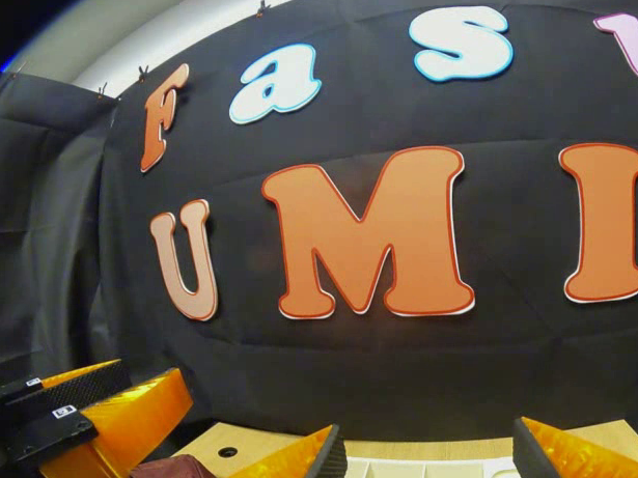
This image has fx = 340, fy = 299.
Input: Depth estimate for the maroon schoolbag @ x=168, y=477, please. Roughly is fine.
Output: 17 inches.
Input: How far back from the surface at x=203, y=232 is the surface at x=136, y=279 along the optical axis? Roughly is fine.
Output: It's 7 inches deeper.
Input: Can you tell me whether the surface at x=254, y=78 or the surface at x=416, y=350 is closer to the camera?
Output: The nearer one is the surface at x=416, y=350.
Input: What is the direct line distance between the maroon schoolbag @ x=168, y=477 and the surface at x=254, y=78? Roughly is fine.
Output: About 38 inches apart.
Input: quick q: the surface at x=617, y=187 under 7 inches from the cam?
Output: no
